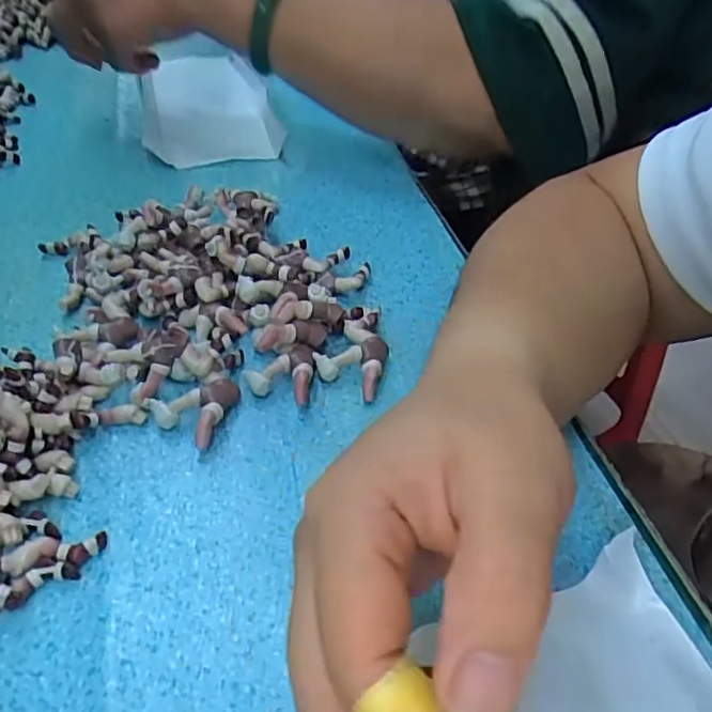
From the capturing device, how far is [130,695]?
0.676ft

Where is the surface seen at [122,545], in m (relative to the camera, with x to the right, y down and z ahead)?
(-0.090, 0.073, 0.243)

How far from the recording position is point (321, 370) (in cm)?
30.3

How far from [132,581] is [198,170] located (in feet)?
1.013

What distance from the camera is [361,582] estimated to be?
13.7cm

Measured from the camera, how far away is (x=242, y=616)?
0.227 meters

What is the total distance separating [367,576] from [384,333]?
205 mm

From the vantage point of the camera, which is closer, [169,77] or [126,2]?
[126,2]

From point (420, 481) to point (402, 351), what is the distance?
0.590 feet

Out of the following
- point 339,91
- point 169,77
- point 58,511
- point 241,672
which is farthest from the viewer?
point 169,77

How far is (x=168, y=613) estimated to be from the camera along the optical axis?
22.6cm

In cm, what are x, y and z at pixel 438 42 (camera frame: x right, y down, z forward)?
(4.9, -18.5, 37.1)

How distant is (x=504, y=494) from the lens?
146 mm

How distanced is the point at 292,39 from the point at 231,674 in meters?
0.335

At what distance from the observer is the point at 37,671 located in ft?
0.690

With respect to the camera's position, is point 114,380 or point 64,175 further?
point 64,175

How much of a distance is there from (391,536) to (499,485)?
0.028 m

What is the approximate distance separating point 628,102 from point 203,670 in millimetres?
455

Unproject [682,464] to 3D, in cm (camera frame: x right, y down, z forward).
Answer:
(26.2, 8.7, 50.5)

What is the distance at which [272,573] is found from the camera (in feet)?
0.783

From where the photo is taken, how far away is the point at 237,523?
0.252 metres

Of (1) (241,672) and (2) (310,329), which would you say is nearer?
(1) (241,672)

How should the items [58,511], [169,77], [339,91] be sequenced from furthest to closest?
[169,77] > [339,91] > [58,511]
